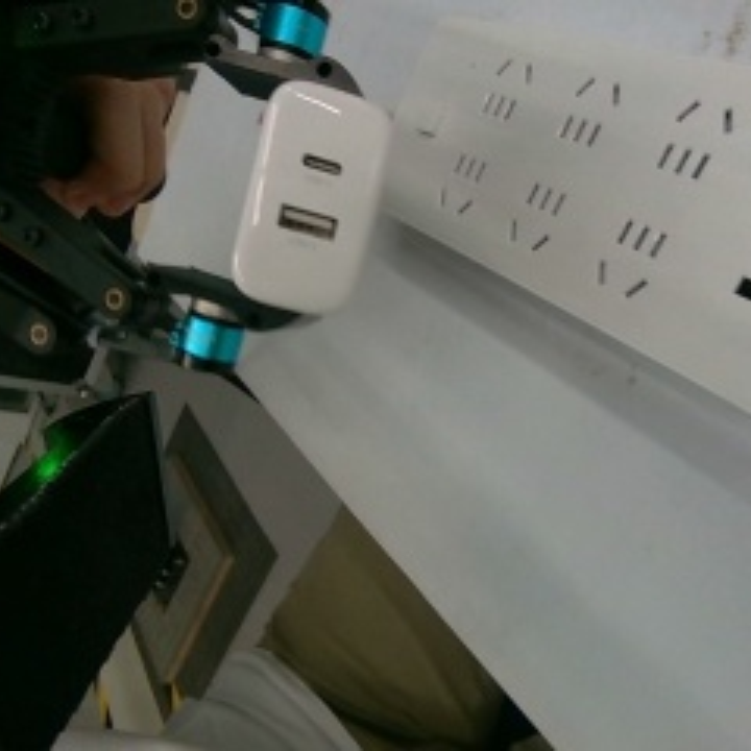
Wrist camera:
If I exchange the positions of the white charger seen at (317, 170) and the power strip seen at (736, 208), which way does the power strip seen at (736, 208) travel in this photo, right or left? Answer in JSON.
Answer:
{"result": "left"}
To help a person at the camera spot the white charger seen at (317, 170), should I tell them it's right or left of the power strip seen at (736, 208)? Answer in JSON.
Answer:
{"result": "left"}
